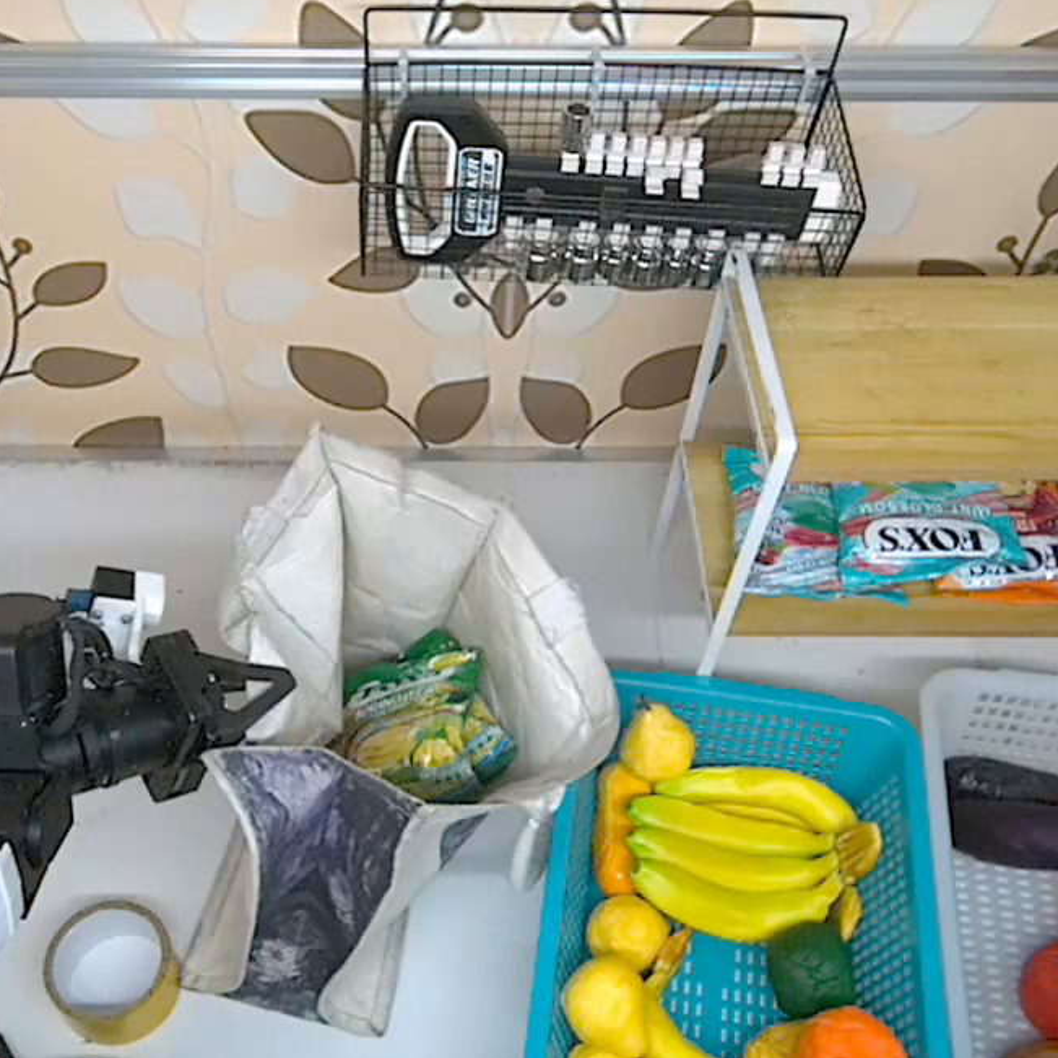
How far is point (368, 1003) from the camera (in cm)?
87.6
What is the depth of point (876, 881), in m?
0.878
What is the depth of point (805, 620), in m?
0.894
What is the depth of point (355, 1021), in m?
0.863
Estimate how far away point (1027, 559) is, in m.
0.898
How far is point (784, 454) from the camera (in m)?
0.744
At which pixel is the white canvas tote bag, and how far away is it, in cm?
(452, 688), 91.1 cm
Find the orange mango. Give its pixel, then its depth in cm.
(618, 784), 93.9 cm
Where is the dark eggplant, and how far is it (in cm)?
(967, 779), 94.8 cm
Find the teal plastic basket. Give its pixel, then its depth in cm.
(863, 738), 91.2 cm
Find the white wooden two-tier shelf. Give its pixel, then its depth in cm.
(865, 454), 77.5 cm
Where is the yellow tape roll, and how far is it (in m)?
(142, 1024), 0.868 m
